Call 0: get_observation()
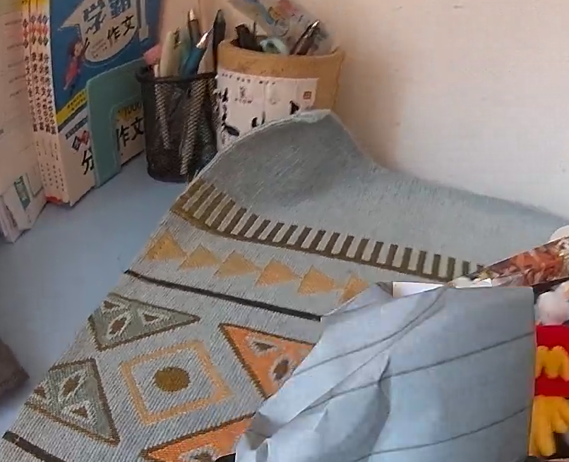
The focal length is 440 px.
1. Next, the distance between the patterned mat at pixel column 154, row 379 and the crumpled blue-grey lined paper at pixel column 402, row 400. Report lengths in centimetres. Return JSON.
{"answer_cm": 16.2}
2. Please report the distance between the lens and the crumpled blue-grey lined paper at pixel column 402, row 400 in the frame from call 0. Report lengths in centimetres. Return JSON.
{"answer_cm": 6.9}
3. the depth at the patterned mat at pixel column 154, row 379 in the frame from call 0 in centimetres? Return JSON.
{"answer_cm": 20.0}
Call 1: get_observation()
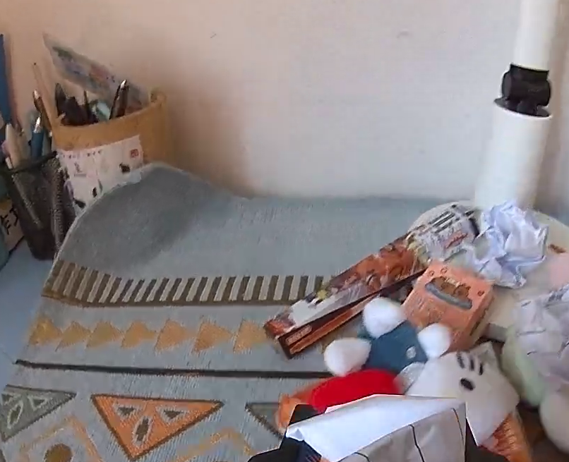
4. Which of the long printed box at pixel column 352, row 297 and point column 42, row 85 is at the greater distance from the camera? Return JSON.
{"answer": "point column 42, row 85"}
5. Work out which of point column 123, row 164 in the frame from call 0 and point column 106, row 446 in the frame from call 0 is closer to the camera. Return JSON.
{"answer": "point column 106, row 446 in the frame from call 0"}
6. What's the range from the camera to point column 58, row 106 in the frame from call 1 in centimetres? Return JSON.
{"answer_cm": 35.3}
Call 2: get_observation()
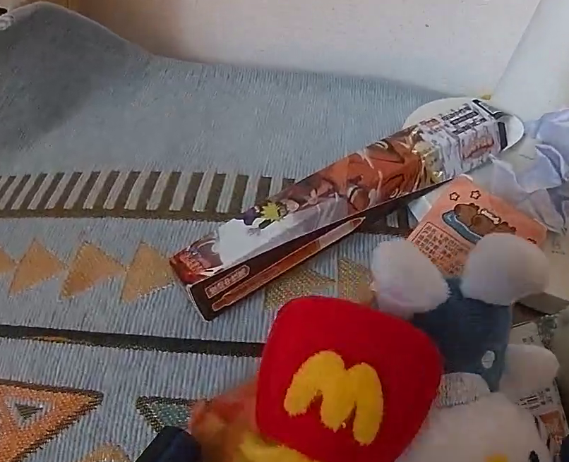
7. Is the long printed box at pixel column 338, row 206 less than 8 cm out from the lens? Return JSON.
{"answer": false}
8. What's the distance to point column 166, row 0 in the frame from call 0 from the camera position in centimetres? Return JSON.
{"answer_cm": 37.0}
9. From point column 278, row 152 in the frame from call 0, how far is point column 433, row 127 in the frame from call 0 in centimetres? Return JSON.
{"answer_cm": 14.1}
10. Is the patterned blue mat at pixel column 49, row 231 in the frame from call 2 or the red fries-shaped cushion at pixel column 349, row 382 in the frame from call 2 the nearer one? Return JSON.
{"answer": "red fries-shaped cushion"}
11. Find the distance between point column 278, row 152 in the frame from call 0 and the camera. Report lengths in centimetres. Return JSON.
{"answer_cm": 30.3}
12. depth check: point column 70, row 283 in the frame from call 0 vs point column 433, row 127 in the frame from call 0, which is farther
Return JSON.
{"answer": "point column 433, row 127 in the frame from call 0"}
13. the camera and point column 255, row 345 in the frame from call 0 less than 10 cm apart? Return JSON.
{"answer": false}
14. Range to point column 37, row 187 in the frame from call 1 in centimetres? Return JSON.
{"answer_cm": 33.3}
